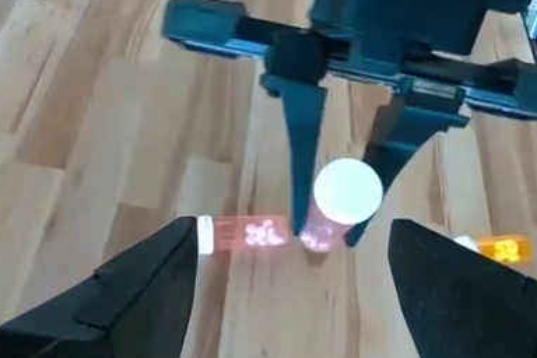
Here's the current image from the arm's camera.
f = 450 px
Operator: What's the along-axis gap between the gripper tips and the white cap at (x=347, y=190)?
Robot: I'd say 0.072 m.
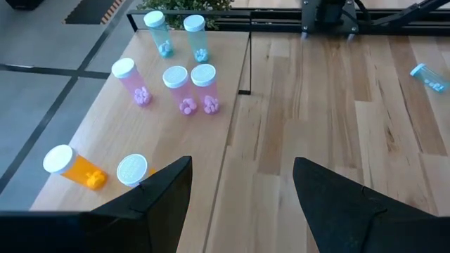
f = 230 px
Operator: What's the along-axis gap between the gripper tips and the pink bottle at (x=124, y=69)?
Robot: I'd say 0.167 m.
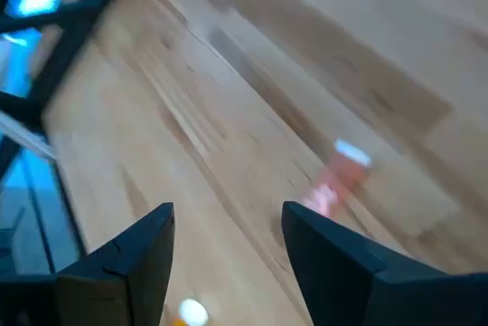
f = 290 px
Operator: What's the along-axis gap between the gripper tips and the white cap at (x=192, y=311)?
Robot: I'd say 0.122 m.
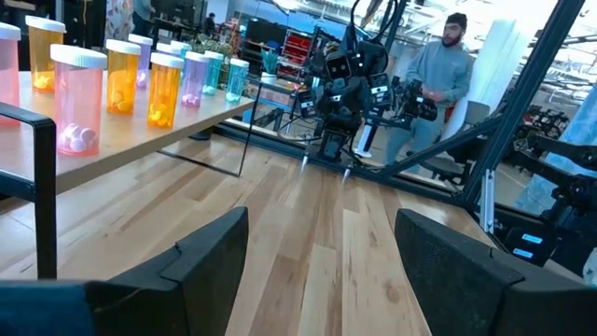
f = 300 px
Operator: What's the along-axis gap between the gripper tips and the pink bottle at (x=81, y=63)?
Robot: I'd say 0.080 m.
